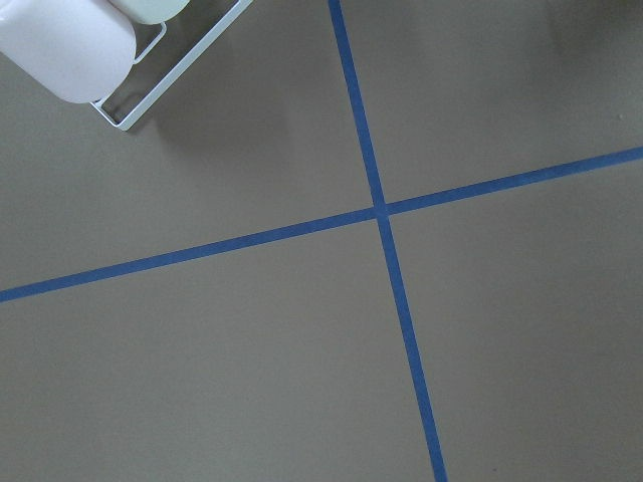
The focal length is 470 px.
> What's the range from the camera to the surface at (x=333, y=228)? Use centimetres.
It's 39.5 cm away.
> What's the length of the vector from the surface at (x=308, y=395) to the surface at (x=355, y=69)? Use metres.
Close to 0.278 m.
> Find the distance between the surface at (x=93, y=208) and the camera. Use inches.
The surface at (x=93, y=208) sits about 16.3 in away.
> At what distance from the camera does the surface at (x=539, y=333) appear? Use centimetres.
I'd say 38.0 cm.
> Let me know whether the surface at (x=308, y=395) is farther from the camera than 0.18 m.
yes
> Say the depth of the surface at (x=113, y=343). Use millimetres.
Estimated at 409 mm.
